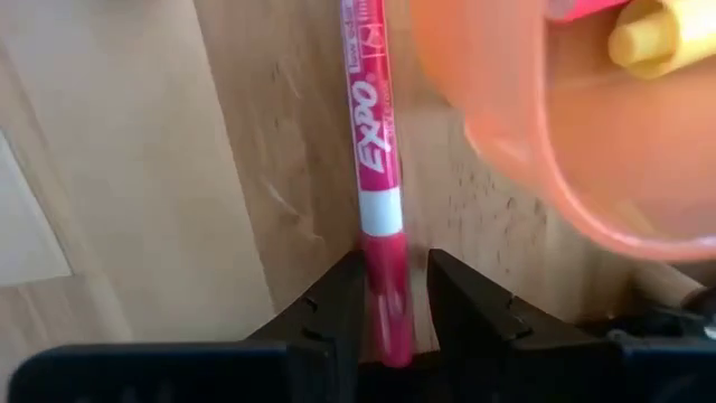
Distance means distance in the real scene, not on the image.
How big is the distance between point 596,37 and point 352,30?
65mm

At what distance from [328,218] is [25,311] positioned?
99 mm

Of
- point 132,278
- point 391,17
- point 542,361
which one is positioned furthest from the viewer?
point 132,278

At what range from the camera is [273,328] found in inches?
2.42

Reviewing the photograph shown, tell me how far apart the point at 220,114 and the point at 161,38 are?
0.022m

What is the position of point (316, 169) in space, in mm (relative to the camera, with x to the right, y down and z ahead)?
(-14, -9, 104)

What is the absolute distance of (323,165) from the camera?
0.341 ft

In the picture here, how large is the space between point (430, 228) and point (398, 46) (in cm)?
5.4

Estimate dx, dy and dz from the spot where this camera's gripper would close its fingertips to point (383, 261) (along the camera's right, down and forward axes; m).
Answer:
(-0.006, -0.002, -0.010)

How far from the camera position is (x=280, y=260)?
11.4 centimetres

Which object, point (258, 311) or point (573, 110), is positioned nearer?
point (573, 110)

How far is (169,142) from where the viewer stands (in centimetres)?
9.8

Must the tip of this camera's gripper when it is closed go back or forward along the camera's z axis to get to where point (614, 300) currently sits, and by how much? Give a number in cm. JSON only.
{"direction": "forward", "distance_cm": 1.9}

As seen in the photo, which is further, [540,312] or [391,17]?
[391,17]

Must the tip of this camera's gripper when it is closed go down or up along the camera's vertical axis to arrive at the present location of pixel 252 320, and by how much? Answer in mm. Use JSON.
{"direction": "down", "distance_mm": 22}

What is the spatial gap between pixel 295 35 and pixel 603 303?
13.5cm

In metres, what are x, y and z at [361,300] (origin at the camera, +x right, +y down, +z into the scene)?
(-0.001, 0.025, 0.090)

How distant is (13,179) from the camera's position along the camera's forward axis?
0.097 metres

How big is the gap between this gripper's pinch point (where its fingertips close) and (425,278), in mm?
13

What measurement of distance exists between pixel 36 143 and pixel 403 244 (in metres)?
0.102

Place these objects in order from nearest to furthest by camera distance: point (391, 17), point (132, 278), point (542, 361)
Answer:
point (542, 361) → point (391, 17) → point (132, 278)

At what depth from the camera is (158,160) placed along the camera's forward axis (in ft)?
0.325

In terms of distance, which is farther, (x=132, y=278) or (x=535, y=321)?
(x=132, y=278)

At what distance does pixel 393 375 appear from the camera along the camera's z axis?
0.394 ft

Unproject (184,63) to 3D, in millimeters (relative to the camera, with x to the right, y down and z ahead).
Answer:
(-46, -35, 91)

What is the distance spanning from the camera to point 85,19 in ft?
0.281

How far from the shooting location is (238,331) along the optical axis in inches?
4.80
